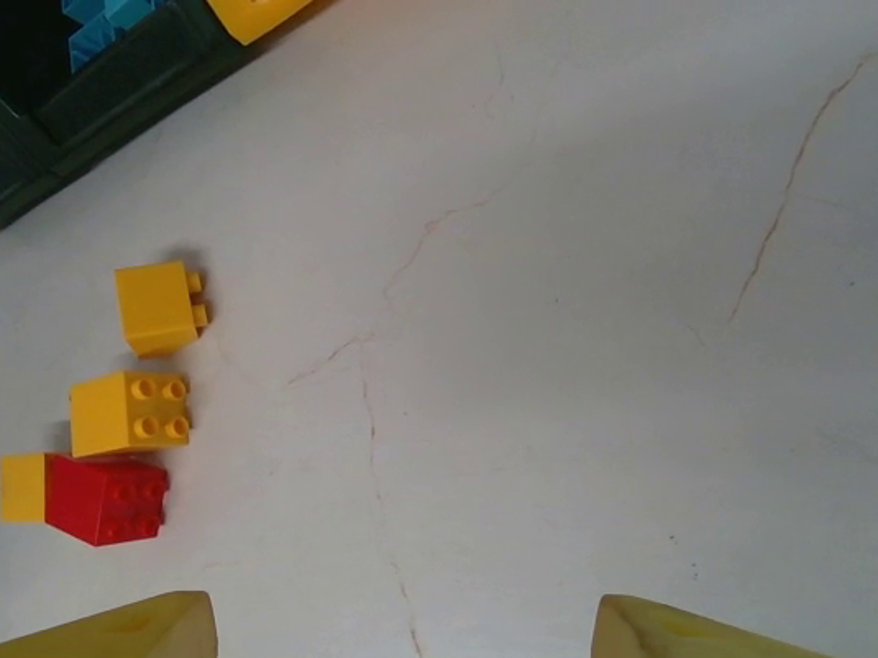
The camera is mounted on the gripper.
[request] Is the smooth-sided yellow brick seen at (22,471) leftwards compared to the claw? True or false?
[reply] True.
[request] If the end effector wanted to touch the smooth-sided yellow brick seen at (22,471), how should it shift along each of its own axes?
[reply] 7.0 inches left, 3.7 inches down and 7.1 inches forward.
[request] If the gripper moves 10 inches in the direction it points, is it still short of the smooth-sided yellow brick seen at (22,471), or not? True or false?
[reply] False.
